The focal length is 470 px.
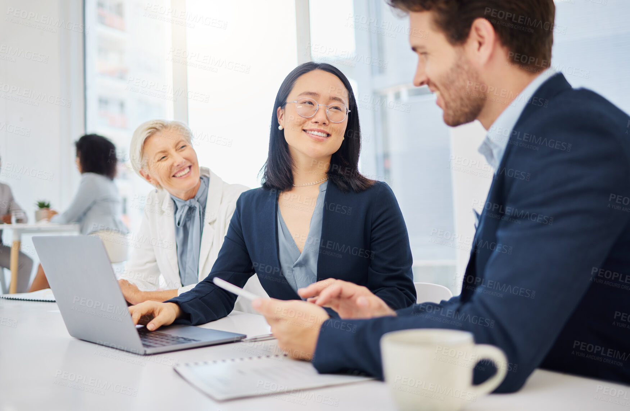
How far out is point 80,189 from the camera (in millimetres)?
4160

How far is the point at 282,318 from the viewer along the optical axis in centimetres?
78

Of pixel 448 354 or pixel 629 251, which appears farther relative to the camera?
pixel 629 251

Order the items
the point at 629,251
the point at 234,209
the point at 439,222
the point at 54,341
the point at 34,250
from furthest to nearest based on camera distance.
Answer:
the point at 34,250, the point at 439,222, the point at 234,209, the point at 54,341, the point at 629,251

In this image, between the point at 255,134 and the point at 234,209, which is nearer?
the point at 234,209

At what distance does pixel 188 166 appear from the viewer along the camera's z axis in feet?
7.18

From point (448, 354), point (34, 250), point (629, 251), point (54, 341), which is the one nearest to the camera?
point (448, 354)

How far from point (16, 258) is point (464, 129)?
3763mm

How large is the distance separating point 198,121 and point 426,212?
216 centimetres

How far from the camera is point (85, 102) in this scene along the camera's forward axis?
5.35m

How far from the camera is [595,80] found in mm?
2646

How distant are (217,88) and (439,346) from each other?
12.7 ft

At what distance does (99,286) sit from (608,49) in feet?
9.39

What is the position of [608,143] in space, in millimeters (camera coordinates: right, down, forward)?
(390, -82, 624)

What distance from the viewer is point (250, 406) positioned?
23.6 inches

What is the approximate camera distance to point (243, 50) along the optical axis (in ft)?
12.7

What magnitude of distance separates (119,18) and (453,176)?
4122 millimetres

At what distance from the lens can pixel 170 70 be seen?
4336 millimetres

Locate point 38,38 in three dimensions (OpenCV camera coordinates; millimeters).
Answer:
(-3033, -1836, 5152)

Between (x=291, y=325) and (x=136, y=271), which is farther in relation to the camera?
(x=136, y=271)

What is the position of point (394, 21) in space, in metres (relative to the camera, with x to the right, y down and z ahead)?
(0.58, -1.34, 3.42)

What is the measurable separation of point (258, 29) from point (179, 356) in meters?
3.41

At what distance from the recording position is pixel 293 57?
3.64 meters
